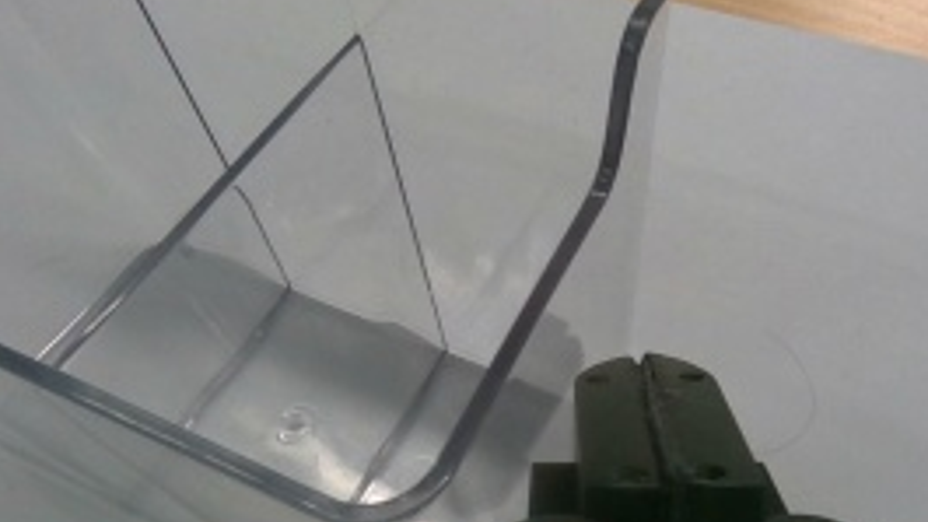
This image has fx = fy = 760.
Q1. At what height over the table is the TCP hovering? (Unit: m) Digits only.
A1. 0.047

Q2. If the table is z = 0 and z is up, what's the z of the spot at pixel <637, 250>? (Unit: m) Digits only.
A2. 0.000

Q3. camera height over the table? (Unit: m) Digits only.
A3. 0.147

